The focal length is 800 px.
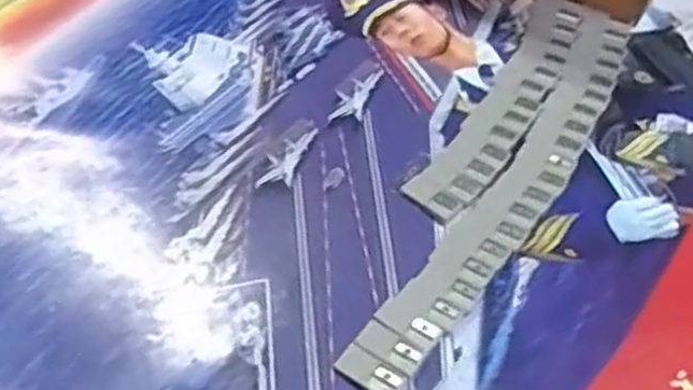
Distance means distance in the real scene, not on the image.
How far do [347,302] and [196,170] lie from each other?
0.332 feet

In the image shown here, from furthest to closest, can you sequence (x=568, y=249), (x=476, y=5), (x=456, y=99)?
(x=476, y=5), (x=456, y=99), (x=568, y=249)

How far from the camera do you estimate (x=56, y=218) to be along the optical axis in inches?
14.27

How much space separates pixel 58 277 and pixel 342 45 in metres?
0.199

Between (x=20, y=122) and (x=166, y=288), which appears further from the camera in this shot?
(x=20, y=122)

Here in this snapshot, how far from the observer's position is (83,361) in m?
0.322

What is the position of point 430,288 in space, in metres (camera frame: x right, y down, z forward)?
(0.037, 0.041, 0.350)

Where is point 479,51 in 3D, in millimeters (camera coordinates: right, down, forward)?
(75, -81, 449)

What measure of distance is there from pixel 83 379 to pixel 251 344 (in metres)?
0.067

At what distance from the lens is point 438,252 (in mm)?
363

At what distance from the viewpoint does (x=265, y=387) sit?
318 mm

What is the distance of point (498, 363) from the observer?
333mm

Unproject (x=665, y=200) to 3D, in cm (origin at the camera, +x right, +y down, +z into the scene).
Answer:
(15.8, 0.3, 39.4)

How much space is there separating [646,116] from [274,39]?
0.674ft

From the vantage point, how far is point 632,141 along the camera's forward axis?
414 millimetres

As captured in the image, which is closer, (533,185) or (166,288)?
(166,288)

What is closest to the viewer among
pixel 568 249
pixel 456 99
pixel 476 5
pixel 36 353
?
pixel 36 353

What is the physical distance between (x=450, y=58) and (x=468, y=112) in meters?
0.042

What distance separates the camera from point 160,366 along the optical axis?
0.321m

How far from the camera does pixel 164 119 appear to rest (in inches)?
15.91

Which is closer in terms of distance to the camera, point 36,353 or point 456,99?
point 36,353

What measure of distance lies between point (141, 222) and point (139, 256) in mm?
18
